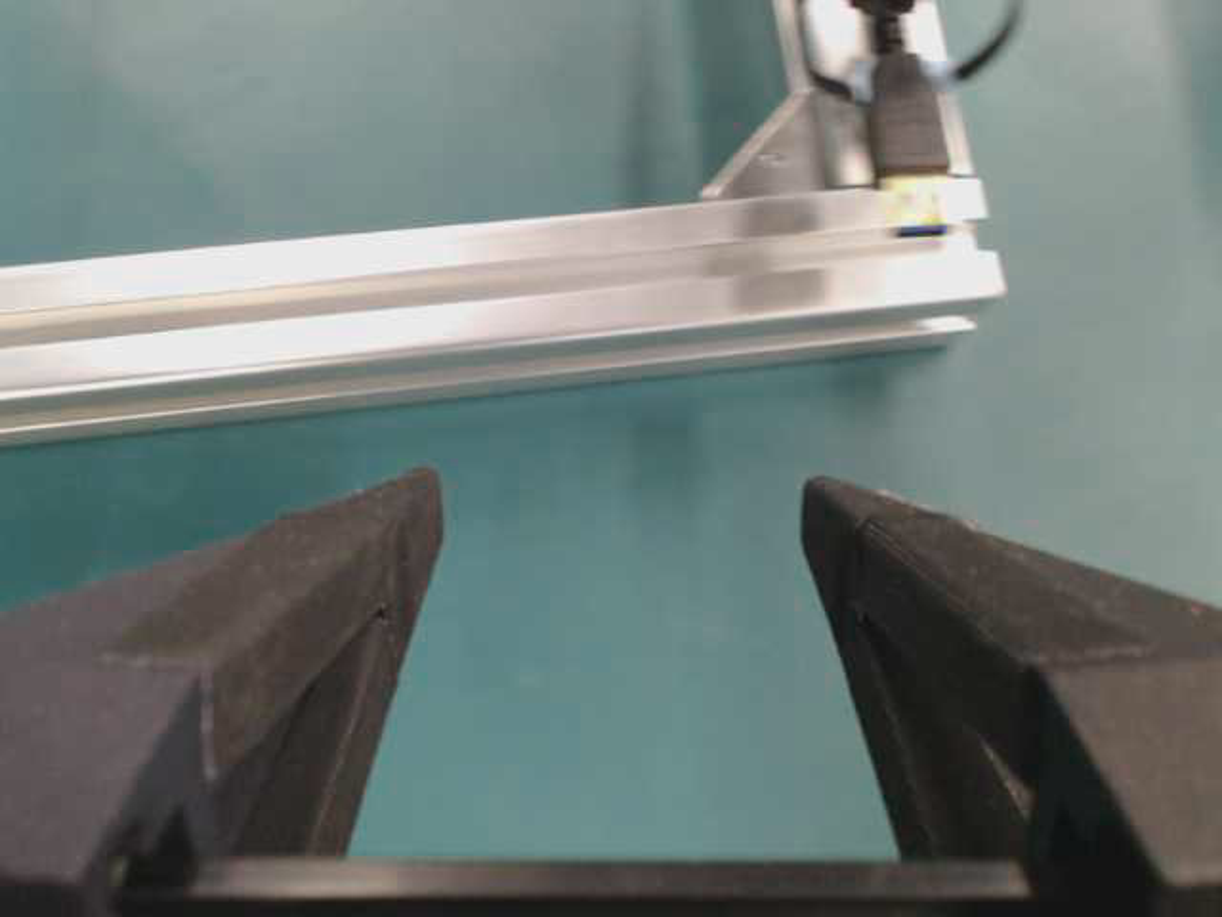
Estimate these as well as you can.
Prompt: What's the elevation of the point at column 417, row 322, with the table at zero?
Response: It's 2.8 centimetres up.

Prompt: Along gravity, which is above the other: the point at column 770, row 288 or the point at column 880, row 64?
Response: It's the point at column 880, row 64.

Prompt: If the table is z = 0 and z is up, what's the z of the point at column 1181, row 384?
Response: Its height is 0.0 centimetres.

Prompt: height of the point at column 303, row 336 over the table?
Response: It's 2.8 centimetres up.

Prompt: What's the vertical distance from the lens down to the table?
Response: The camera is at 26.8 centimetres.

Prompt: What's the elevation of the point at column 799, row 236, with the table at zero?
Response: Its height is 2.8 centimetres.

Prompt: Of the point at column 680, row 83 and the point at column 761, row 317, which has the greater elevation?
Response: The point at column 761, row 317 is higher.

